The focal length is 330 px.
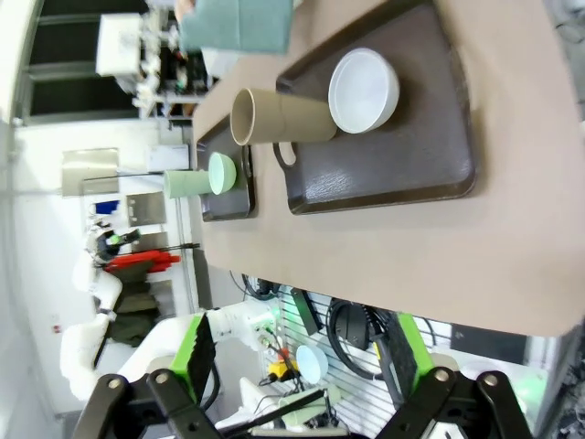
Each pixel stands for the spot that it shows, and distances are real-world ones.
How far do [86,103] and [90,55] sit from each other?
74.7cm

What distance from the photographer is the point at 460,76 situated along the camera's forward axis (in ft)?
1.116

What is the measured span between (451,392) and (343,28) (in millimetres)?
517

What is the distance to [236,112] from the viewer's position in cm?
51.0

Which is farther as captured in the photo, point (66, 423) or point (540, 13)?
point (66, 423)

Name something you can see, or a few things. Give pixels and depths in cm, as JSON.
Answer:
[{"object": "white bowl", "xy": [363, 90], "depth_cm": 46.3}]

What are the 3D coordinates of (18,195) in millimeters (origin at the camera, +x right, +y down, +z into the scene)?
(-3578, -422, 3260)

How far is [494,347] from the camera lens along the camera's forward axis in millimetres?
463

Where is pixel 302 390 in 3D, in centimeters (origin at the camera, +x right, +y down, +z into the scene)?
(2.7, 51.1, 96.4)

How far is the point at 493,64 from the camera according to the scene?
0.993 ft

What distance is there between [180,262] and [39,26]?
4.185m

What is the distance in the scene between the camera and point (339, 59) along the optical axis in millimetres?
510

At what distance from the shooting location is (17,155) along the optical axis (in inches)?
126.39

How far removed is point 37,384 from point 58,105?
3.822 m

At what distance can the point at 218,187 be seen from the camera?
2.927 ft

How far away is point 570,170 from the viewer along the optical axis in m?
0.251

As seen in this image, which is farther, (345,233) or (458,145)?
(345,233)
